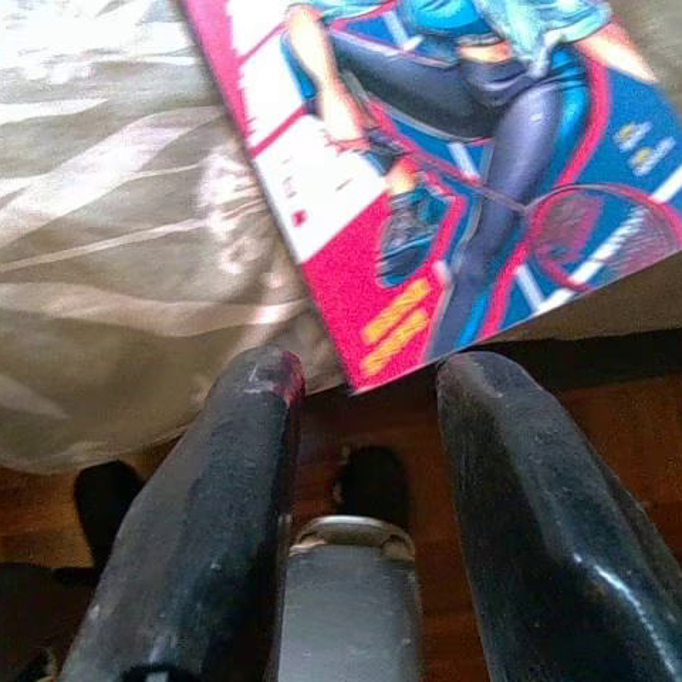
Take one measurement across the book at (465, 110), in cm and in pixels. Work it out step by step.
Actual span: about 13.8 cm
Edges: (269, 199), (628, 38)
Span in the image = sqrt((628 - 269)^2 + (199 - 38)^2) = 393 px
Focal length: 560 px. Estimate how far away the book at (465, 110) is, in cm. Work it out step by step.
Distance = focal length * actual span / span in the image = 560 * 13.8 / 393 = 19.7 cm
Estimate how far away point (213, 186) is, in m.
0.208
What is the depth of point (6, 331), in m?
0.219
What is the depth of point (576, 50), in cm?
19.0
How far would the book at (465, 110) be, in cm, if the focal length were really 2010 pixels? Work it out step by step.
Distance = focal length * actual span / span in the image = 2010 * 13.8 / 393 = 70.6 cm
